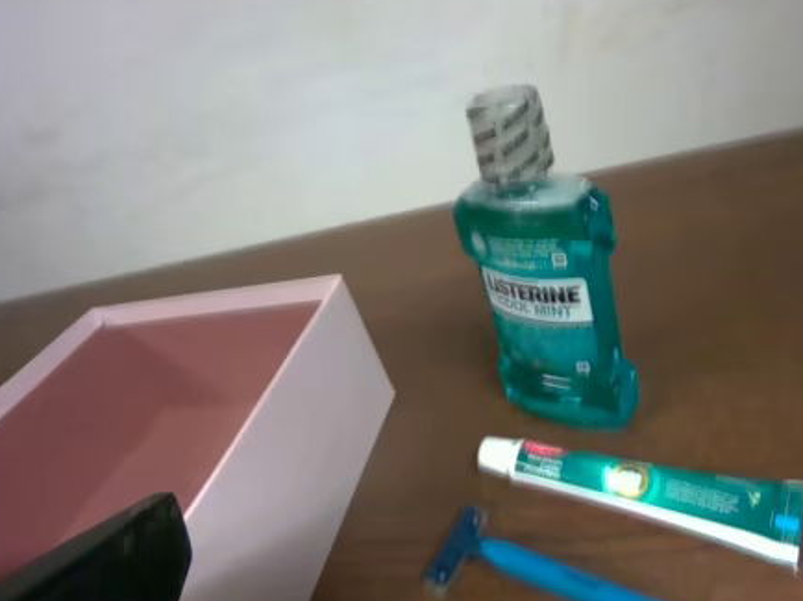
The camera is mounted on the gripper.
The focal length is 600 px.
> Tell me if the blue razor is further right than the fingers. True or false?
true
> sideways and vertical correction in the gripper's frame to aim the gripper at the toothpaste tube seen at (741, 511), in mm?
109 millimetres right, 108 millimetres down
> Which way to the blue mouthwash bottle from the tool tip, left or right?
right
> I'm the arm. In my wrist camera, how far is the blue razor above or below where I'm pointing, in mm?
137 millimetres down
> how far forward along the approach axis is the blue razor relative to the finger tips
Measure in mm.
114 millimetres
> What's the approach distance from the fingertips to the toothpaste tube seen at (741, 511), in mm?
117 millimetres
